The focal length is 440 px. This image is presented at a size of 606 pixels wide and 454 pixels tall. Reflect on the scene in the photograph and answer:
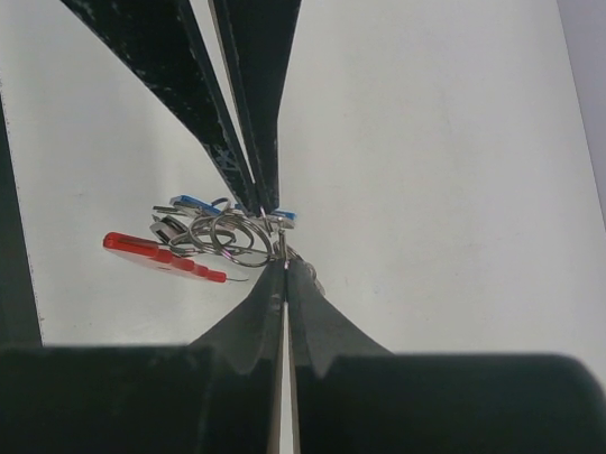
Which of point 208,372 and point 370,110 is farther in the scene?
point 370,110

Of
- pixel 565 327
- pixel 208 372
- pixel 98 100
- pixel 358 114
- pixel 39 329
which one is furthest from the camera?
pixel 565 327

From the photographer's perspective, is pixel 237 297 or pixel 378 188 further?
pixel 378 188

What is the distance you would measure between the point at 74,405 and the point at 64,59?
38.6 cm

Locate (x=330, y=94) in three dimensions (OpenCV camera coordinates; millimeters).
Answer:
(28, -136, 449)

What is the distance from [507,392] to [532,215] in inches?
23.74

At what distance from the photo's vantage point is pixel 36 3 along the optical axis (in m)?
0.336

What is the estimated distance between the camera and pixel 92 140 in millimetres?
346

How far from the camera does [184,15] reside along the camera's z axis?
7.9 centimetres

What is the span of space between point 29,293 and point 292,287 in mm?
287

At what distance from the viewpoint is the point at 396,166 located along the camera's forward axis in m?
0.478

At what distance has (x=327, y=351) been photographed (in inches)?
2.98

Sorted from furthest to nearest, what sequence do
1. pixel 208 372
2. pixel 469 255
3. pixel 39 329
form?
pixel 469 255 > pixel 39 329 > pixel 208 372

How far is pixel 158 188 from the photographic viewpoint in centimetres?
36.6

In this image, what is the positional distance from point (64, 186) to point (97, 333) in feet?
0.385

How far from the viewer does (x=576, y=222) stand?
60.2cm

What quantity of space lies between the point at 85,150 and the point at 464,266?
0.408 meters

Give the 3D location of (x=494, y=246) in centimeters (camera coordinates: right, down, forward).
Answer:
(22.9, 2.3, 53.1)

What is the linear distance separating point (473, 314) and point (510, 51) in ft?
1.145

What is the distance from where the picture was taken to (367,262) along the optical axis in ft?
1.475

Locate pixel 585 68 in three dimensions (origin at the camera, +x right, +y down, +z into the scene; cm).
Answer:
(39.6, -22.2, 61.7)

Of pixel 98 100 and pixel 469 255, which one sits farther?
pixel 469 255

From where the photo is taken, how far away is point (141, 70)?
8.6cm
